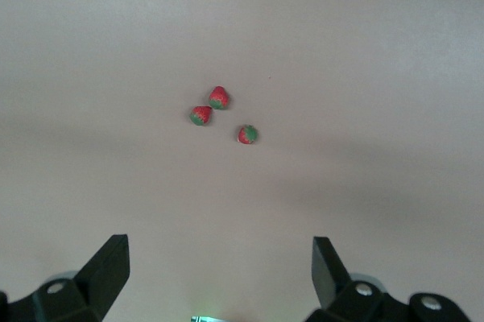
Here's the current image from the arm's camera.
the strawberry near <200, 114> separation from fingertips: 0.372 m
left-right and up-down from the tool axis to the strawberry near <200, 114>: left by 0.060 m, up by 0.044 m
